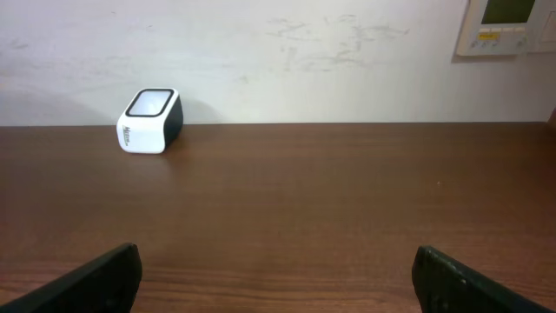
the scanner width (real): 12 centimeters
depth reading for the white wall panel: 53 centimeters
